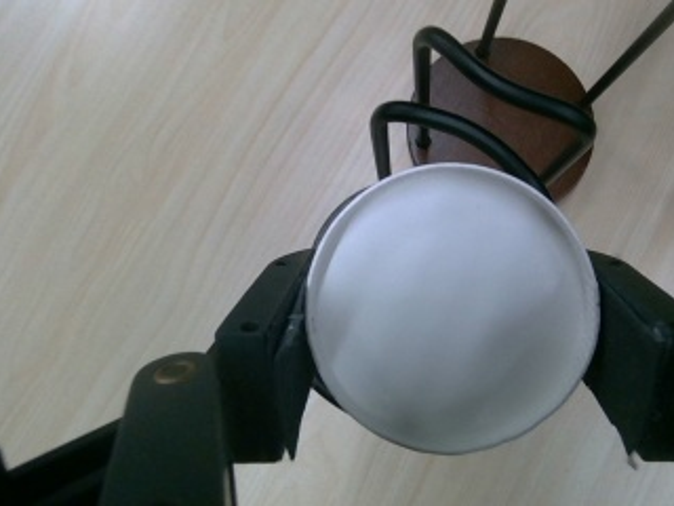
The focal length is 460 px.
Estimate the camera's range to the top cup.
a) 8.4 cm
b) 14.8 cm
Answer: a) 8.4 cm
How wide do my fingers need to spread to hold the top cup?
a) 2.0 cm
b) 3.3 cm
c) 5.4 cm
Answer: c) 5.4 cm
